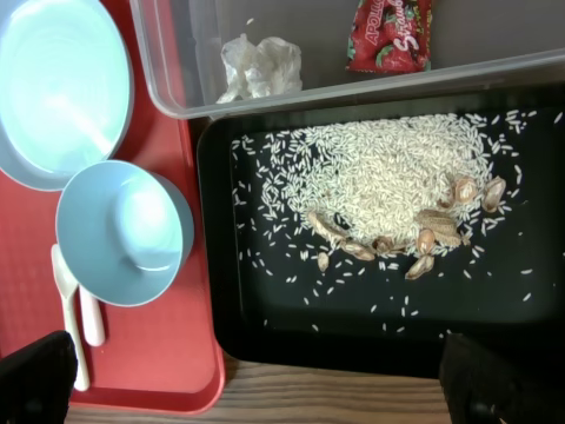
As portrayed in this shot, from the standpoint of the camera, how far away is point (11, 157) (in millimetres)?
353

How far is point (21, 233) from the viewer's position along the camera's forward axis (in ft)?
1.241

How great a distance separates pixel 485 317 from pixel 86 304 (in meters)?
0.349

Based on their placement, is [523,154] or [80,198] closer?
[523,154]

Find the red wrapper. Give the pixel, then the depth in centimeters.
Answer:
(389, 33), 26.2 centimeters

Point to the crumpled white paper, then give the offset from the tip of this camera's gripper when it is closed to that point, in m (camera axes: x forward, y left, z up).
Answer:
(260, 61), offset (0.127, 0.006, 0.122)

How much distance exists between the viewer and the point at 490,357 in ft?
0.264

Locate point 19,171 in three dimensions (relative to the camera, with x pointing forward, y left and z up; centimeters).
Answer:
(34.8, 25.3, 3.9)

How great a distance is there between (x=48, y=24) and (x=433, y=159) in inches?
13.72

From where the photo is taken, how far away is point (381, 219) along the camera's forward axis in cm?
28.7

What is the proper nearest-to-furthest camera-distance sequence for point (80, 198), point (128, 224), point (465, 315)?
1. point (465, 315)
2. point (80, 198)
3. point (128, 224)

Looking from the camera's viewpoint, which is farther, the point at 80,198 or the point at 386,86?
the point at 80,198

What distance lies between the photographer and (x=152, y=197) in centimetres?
33.1

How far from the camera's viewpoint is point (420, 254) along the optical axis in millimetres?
288

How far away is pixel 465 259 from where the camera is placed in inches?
11.09

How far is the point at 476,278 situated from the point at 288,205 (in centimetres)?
14.6

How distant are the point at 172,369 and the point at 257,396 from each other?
0.280 ft

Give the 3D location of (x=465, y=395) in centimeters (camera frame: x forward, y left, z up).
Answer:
(8.7, -4.1, -4.1)

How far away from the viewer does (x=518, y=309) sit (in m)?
0.280
